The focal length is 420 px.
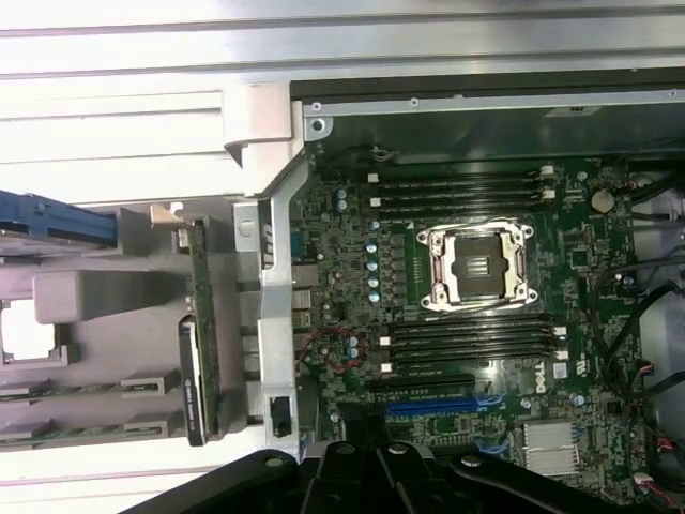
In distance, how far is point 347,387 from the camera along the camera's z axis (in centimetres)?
35.9

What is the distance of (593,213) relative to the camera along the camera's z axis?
14.48 inches

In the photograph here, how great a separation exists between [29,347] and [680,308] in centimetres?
57.2

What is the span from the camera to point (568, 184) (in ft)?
1.21

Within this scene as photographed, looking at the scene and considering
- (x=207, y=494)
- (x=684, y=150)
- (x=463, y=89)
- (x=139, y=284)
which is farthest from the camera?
(x=684, y=150)

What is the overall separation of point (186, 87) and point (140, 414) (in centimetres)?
29.5

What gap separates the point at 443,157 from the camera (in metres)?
0.34

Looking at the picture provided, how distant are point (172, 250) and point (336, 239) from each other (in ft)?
0.47

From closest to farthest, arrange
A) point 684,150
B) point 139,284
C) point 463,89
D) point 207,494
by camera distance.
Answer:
point 207,494 < point 463,89 < point 139,284 < point 684,150

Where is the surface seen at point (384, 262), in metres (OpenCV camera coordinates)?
(0.037, 0.001, 0.361)

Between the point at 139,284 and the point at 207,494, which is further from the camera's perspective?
the point at 139,284

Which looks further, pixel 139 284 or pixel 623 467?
pixel 623 467

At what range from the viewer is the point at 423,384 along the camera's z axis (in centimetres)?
35.8

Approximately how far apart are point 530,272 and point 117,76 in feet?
1.35

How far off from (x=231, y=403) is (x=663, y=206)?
0.43 m

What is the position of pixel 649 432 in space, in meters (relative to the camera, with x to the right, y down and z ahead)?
(0.268, 0.148, 0.363)

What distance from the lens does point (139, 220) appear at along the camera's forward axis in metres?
0.36

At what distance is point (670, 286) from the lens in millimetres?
355

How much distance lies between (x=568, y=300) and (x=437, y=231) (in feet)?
0.43

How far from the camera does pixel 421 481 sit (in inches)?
3.57

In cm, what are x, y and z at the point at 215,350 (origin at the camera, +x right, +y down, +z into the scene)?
(-10.2, 7.2, 34.2)

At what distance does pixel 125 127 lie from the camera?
14.98 inches

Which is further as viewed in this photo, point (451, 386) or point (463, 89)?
point (451, 386)
